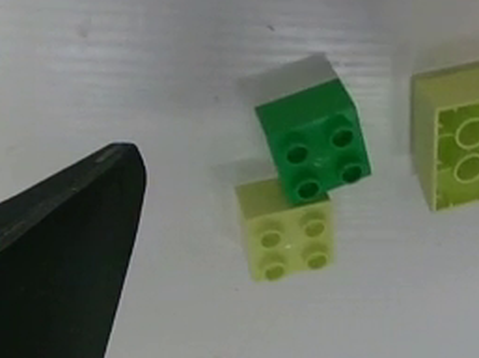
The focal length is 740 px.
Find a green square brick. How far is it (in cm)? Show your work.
Position in the image: (314, 135)
Opposite edges: (299, 92), (333, 189)
Size in pixels = √((333 − 299)² + (189 − 92)²) = 103 px
True size ≈ 3.5 cm
Depth = focal length × true size ÷ size in pixels = 740 × 3.5 ÷ 103 = 25.1 cm
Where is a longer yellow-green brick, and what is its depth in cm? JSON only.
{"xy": [465, 133], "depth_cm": 26.0}
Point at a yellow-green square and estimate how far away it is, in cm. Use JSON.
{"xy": [286, 230], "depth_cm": 25.9}
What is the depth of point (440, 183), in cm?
26.8
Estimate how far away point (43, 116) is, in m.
0.231
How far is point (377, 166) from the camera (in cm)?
28.3
